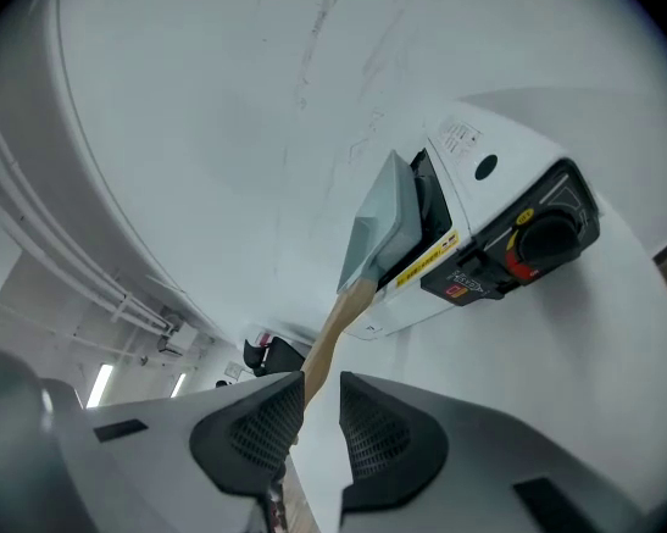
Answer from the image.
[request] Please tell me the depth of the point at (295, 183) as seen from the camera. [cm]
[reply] About 42.2 cm from the camera.
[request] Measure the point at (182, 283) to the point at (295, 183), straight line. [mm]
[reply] Approximately 1739 mm.
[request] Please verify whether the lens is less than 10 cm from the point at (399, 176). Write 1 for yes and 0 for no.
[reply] 0
